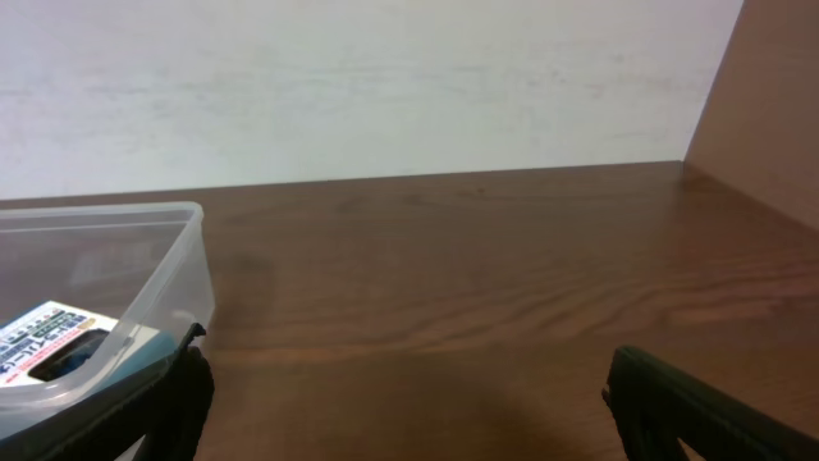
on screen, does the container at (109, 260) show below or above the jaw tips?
Above.
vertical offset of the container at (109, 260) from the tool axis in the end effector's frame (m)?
Down 0.103 meters.
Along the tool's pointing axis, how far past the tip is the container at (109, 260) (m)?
0.241 meters.
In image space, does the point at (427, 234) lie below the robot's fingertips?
No.
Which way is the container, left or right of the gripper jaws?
Left.
